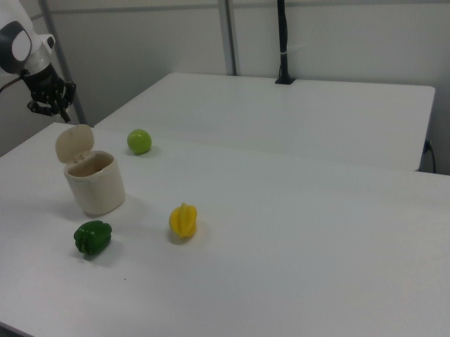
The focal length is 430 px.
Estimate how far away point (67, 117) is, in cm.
112.1
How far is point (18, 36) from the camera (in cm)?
85.5
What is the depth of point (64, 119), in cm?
111.9
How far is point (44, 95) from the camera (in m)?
1.045
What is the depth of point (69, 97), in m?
1.093
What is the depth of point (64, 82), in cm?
106.5
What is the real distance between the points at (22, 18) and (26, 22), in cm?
1.3
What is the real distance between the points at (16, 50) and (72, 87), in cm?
23.6
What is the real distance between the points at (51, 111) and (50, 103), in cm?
2.8
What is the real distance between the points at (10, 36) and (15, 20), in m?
0.058
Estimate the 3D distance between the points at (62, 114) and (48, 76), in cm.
12.9
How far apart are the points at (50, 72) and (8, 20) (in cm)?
16.6
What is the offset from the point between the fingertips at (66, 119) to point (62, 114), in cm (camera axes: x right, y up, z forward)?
0.1, 1.1, -3.1
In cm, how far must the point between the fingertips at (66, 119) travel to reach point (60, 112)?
3.7
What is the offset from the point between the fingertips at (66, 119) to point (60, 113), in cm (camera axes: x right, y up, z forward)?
-0.1, 1.2, -3.5
